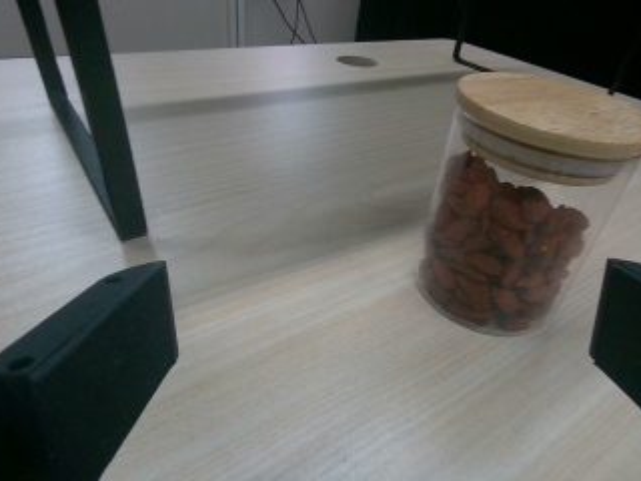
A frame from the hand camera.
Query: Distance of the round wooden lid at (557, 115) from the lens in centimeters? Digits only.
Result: 16.3
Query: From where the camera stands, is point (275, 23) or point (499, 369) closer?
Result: point (499, 369)
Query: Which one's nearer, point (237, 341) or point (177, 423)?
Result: point (177, 423)
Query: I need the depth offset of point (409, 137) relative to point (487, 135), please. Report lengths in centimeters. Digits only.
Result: 23.4
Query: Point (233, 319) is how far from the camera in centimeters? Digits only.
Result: 20.3
